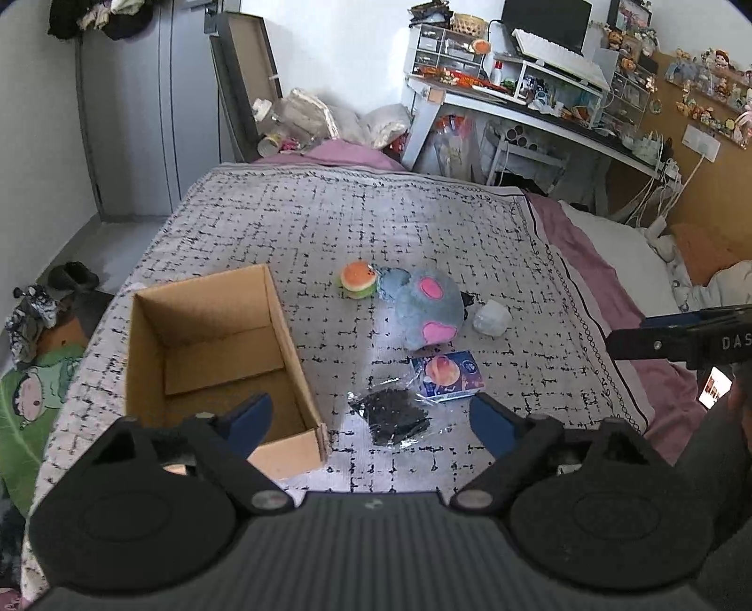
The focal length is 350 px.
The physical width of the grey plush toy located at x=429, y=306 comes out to 8 cm.
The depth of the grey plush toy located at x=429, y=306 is 37 cm.
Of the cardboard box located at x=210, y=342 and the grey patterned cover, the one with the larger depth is the grey patterned cover.
